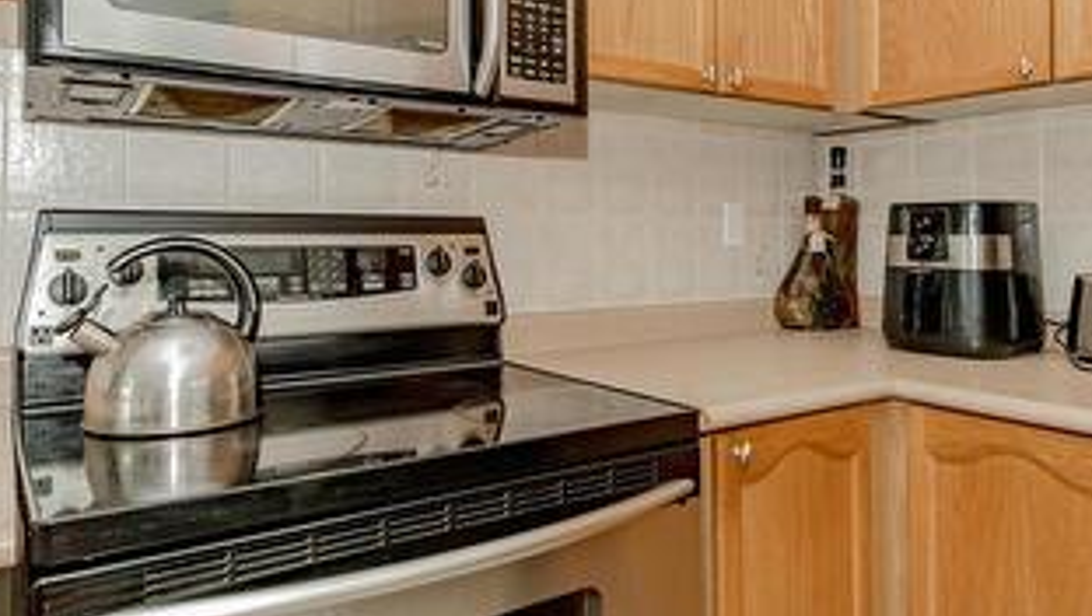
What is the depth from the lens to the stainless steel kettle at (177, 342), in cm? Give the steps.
Opposite edges: (57, 327), (259, 327)
True size across the view ≈ 23.6 cm
Apparent size = 259 - 57 = 202 px
Focal length ≈ 850 px
Depth = focal length × true size / apparent size = 850 × 23.6 / 202 = 99.3 cm
